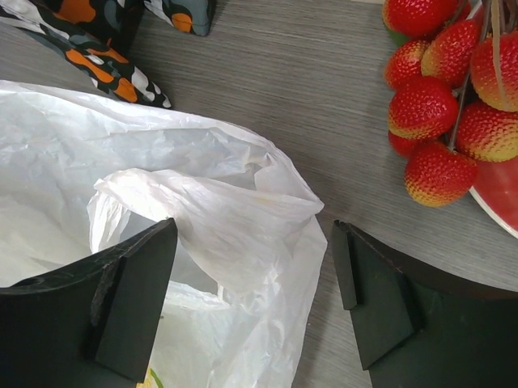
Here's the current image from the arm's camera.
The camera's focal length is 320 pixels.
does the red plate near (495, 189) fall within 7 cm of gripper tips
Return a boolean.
False

